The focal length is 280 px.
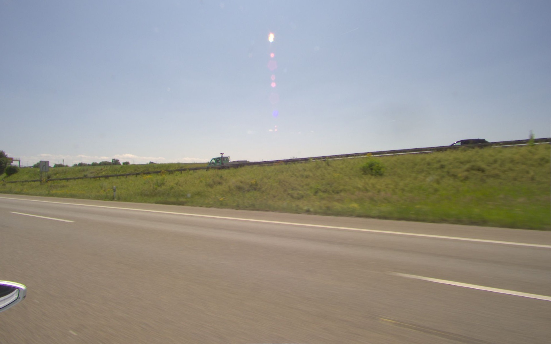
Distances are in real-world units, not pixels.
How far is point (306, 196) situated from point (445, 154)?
453 inches

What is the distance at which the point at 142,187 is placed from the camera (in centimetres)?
3069

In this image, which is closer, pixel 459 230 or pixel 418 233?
pixel 418 233

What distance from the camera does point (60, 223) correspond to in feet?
31.7

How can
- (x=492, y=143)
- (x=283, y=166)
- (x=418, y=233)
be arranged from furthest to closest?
(x=283, y=166)
(x=492, y=143)
(x=418, y=233)

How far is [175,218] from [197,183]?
17.4 m

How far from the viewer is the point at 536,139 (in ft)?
65.7

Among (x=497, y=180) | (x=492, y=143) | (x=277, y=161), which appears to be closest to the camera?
(x=497, y=180)

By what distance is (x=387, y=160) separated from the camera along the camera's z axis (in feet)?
73.8

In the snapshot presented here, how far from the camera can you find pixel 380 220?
10.9 meters

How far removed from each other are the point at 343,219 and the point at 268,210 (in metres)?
4.33

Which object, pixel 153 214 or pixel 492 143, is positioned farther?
pixel 492 143

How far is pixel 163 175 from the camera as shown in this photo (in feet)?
107

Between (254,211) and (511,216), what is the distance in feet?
33.4

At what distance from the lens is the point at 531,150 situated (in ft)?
61.3

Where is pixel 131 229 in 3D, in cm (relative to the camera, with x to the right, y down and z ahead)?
(-444, 155, 868)

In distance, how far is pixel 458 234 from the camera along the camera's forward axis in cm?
805

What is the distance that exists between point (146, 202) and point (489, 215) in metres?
18.6

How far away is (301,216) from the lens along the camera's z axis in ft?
39.0

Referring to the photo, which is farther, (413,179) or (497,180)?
(413,179)

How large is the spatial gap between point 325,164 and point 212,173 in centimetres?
1230

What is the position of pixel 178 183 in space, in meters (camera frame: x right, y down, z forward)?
(-10.16, 0.61, 29.23)

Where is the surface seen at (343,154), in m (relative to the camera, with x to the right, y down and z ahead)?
(6.25, -1.99, 26.06)
